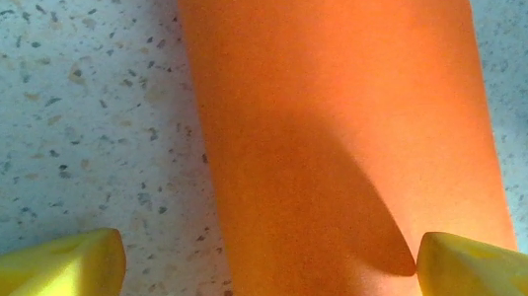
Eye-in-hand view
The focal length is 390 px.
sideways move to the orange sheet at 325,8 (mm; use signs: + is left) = -12
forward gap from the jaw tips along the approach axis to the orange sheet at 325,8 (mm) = 20
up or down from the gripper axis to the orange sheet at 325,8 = up
